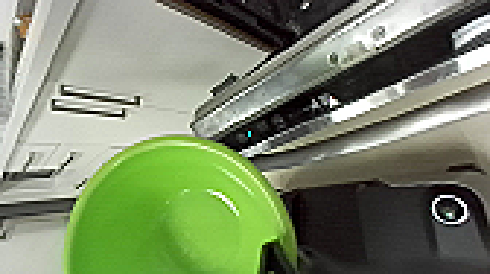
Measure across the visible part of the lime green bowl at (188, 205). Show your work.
Real span: about 13.8 cm
Edges: (77, 205), (281, 205)
Span in pixels = 281 - 77 = 204 px
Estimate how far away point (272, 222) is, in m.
0.167
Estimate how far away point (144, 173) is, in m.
0.186
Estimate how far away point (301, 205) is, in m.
0.775
